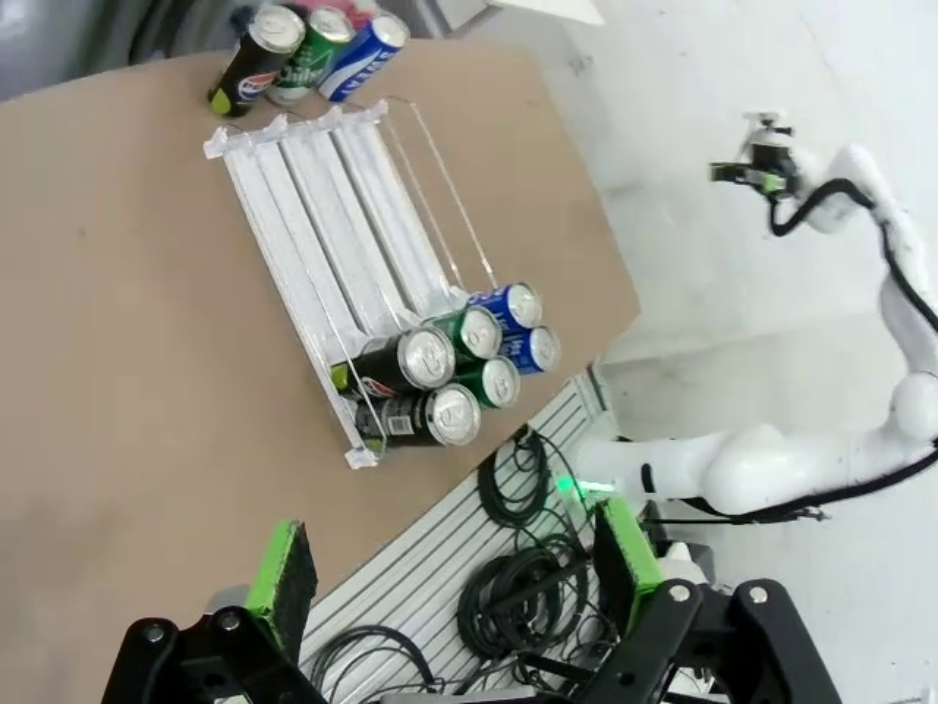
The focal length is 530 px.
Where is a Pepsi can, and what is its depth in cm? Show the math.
Position in the image: (532, 351)
Edge pixels: (526, 331), (534, 372)
Size in pixels = √((534 − 526)² + (372 − 331)²) = 42 px
Real size ≈ 4.5 cm
Distance = focal length × real size / size in pixels = 530 × 4.5 / 42 = 56.8 cm
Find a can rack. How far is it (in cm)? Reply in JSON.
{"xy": [340, 231], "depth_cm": 57.6}
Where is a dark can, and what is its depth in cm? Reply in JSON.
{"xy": [274, 33], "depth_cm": 40.1}
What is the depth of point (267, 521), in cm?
47.9
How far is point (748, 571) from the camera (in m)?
2.195
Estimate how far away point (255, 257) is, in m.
0.509
